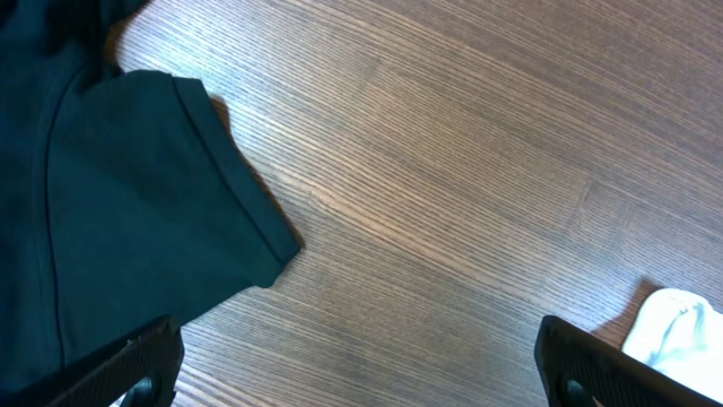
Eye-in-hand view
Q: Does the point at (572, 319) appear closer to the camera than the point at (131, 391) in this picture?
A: no
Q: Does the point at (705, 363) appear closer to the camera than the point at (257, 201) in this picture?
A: no
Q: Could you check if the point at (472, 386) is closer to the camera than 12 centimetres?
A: no
